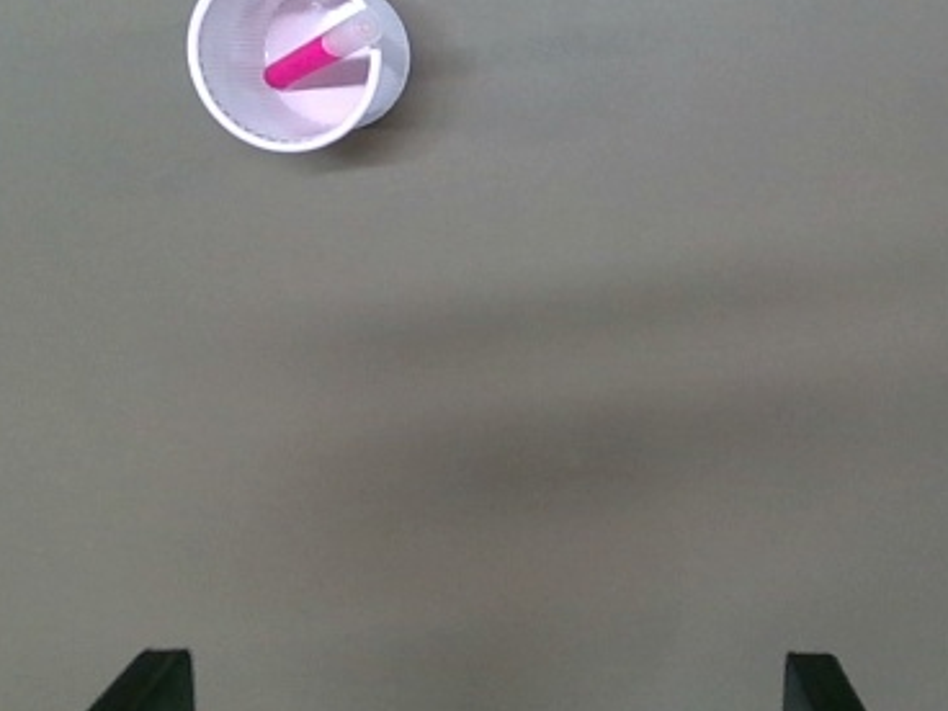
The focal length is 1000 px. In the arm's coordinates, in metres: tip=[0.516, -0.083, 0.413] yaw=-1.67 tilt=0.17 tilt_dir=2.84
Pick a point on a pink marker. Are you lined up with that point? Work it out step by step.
Pink marker: pixel (356, 32)
Spot straight below the gripper: (562, 219)
Error right in the picture ≈ -0.088 m
Error up in the picture ≈ 0.105 m
Picture right, in the arm's axes = (cos(yaw), sin(yaw)) = (cos(-1.67), sin(-1.67)) = (-0.099, -0.995)
Picture up, in the arm's axes = (-sin(yaw), cos(yaw)) = (0.995, -0.099)
Move = error right * picture right + error up * picture up = -0.088 * (-0.099, -0.995) + 0.105 * (0.995, -0.099) = (0.113, 0.077) m
Goal = tip + move = (0.516, -0.083) + (0.113, 0.077) = (0.629, -0.006) m
Distance to move = sqrt(0.113^2 + 0.077^2) = 0.137 m
Lined up (within 0.02 m)? 0.137 >= 0.02, so no
